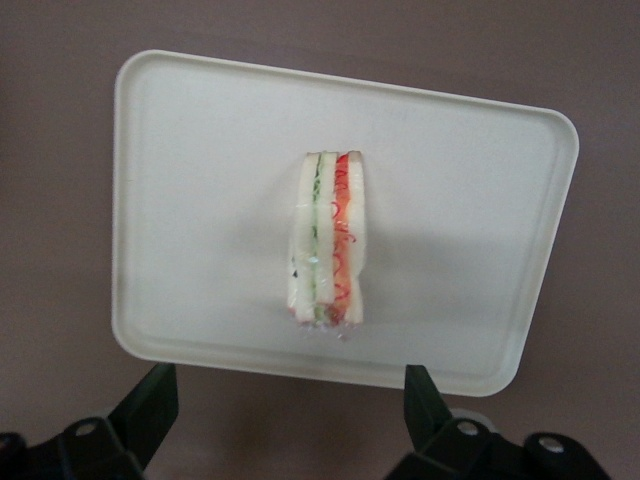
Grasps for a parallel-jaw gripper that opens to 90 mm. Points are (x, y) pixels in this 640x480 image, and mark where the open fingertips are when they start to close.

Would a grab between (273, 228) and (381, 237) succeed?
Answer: Yes

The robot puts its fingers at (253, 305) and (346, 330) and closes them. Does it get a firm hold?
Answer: No

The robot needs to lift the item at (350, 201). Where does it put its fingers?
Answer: [[277, 235], [377, 238]]

